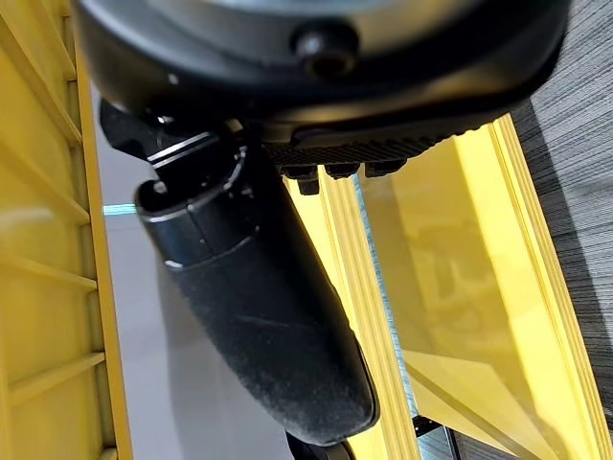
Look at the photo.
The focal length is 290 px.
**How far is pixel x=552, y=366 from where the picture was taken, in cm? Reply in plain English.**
Pixel x=552, y=366 has a depth from the camera of 45.2 centimetres.

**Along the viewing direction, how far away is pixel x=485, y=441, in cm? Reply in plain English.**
The camera sees pixel x=485, y=441 at a depth of 59.1 centimetres.

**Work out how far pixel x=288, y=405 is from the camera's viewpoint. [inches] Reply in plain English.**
Looking through the camera, pixel x=288, y=405 is about 3.0 inches away.

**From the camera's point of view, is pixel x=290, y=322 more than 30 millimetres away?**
Yes

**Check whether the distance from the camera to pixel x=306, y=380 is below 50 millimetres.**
No

